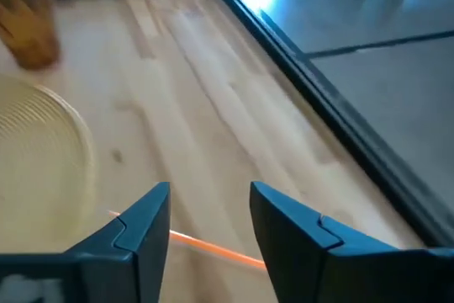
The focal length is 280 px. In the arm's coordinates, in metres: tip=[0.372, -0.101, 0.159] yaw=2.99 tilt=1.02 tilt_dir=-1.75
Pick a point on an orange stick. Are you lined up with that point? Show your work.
Orange stick: at (179, 236)
Where the gripper would land if it went straight down: (193, 286)
Gap right in the image ≈ -0.014 m
Gap up in the image ≈ 0.043 m
Image right, in the arm's axes = (cos(yaw), sin(yaw)) = (cos(2.99), sin(2.99)) = (-0.989, 0.151)
Image up, in the arm's axes = (-sin(yaw), cos(yaw)) = (-0.151, -0.989)
Move = gap right × image right + gap up × image up = -0.014 × (-0.989, 0.151) + 0.043 × (-0.151, -0.989) = (0.007, -0.045) m
New position = tip + move = (0.372, -0.101) + (0.007, -0.045) = (0.379, -0.146) m
Distance to move = √(0.007² + (-0.045)²) = 0.046 m
Lined up (within 0.02 m)? 0.046 ≥ 0.02, so no
